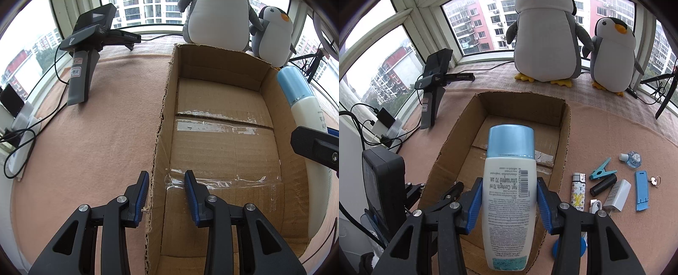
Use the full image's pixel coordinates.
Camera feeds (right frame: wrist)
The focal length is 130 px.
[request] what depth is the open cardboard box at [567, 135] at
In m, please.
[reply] 0.154 meters.
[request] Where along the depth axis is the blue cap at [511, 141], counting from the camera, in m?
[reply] 0.103 meters.
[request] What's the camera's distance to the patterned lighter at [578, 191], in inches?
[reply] 6.4 inches.
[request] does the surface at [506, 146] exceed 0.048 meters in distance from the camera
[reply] Yes.
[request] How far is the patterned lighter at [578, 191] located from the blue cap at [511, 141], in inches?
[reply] 5.4 inches.
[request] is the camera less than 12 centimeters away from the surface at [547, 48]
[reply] No.
